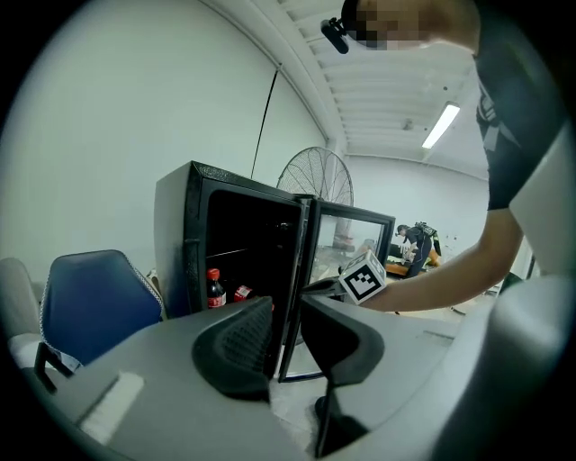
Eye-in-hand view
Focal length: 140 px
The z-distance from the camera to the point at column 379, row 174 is 2.77 m.
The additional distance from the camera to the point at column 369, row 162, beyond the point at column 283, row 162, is 1.41 m.
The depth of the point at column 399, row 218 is 2.65 m.
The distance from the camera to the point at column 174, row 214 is 0.17 m.
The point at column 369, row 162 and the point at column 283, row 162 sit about 2.64 m from each other.
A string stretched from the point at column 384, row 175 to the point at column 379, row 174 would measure 0.13 m.
